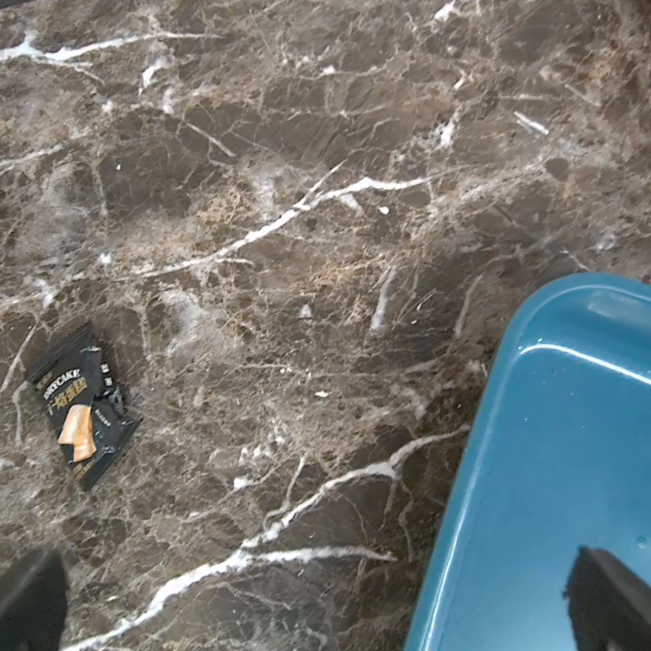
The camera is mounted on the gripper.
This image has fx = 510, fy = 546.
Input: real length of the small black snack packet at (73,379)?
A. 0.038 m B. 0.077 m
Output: B
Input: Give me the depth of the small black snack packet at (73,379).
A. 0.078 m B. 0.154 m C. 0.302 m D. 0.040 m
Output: C
